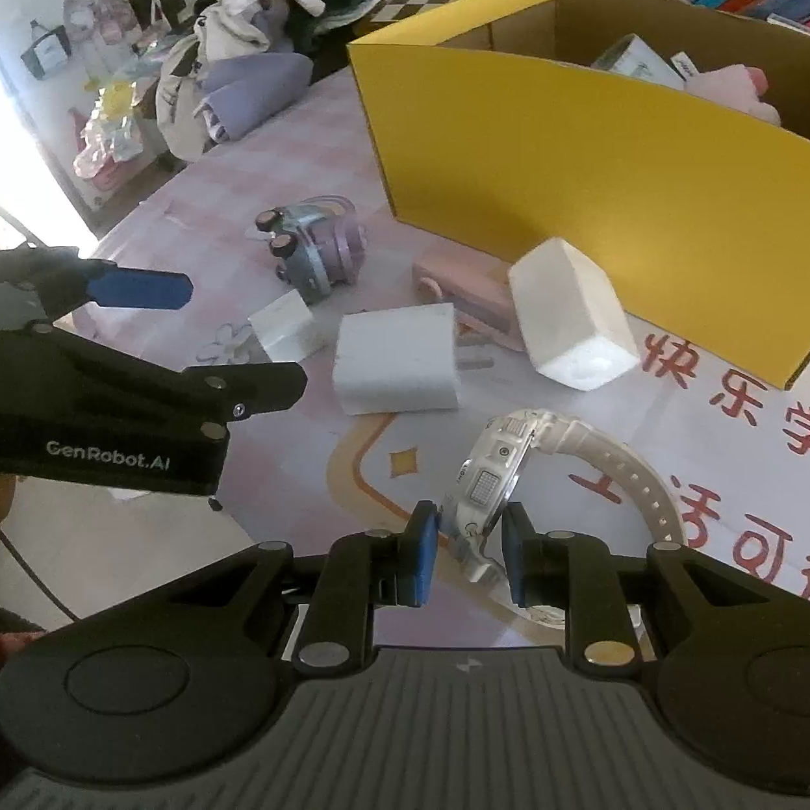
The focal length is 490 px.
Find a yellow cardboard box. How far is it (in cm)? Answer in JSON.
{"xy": [736, 230], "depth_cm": 14.9}
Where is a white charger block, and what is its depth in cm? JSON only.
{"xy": [573, 324], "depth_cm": 17.3}
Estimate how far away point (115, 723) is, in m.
0.035
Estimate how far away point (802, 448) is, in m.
0.177
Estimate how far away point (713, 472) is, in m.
0.179
